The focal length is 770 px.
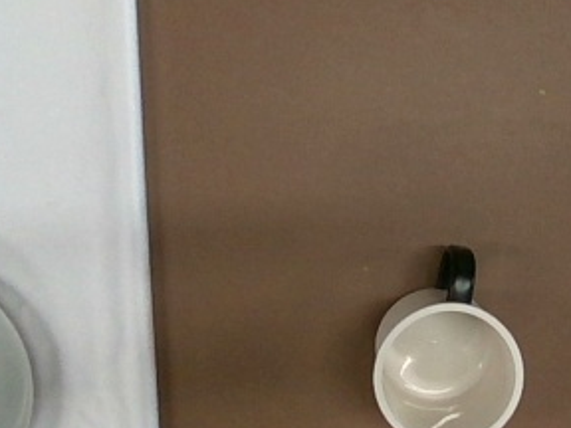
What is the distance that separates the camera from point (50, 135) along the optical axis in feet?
1.877

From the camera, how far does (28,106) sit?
57.2 cm

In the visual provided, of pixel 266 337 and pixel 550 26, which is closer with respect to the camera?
pixel 550 26

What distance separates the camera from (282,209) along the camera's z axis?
0.562 metres

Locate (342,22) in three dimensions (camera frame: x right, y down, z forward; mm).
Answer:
(41, -134, 546)

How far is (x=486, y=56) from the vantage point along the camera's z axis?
0.538 m

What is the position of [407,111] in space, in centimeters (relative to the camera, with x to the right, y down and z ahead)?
(8.8, -7.3, 54.7)

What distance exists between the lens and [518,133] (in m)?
0.540

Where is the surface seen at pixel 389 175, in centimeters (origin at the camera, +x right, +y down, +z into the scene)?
(7.6, -2.8, 55.2)

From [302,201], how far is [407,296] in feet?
0.340

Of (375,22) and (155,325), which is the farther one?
(155,325)

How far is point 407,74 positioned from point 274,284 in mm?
179

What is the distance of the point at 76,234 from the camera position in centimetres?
57.6

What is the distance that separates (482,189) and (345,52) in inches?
5.43

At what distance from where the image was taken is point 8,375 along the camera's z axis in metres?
0.587

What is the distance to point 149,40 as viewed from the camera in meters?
0.560

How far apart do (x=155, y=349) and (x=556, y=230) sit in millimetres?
309

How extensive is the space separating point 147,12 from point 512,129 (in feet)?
0.889

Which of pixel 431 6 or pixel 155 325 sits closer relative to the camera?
pixel 431 6

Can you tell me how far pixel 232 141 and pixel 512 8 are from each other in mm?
219

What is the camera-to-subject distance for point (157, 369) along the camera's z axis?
58.1 cm
